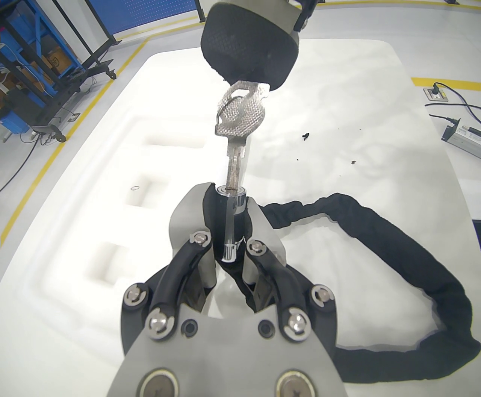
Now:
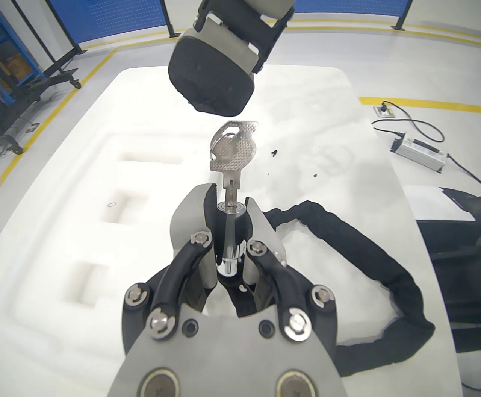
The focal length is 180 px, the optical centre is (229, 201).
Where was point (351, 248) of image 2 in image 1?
[391, 249]
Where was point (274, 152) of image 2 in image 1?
[306, 135]
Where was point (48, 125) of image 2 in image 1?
[88, 115]
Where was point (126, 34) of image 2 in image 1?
[158, 21]
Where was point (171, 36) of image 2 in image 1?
[201, 20]
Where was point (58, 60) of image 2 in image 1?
[94, 52]
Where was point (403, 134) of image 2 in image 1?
[456, 121]
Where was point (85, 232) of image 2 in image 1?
[110, 214]
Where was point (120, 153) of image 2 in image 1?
[145, 138]
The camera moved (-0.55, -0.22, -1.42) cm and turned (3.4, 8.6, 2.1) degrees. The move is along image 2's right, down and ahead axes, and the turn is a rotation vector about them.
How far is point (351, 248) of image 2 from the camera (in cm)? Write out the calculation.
Same point in image 1: (391, 249)
Lens distortion: too large to triangulate
Depth by eye ≈ 19.5 cm
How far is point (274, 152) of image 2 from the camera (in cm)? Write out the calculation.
Same point in image 1: (306, 135)
Lens distortion: small
With the camera's turn undone = (306, 135) rotated by (-3.4, -8.6, -2.1) degrees = (273, 148)
Disparity in y = 148 - 152 = -4 px, too small to triangulate
Depth by eye ≈ 29.8 cm
